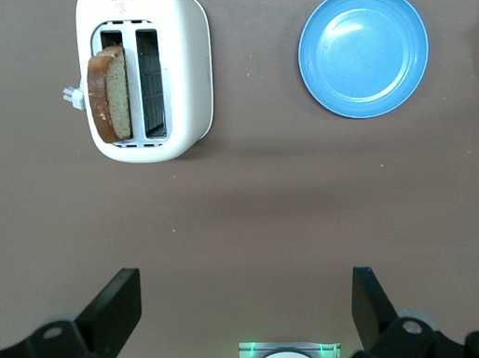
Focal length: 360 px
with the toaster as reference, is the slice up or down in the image down
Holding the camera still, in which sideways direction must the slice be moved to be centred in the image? right
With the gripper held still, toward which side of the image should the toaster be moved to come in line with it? right
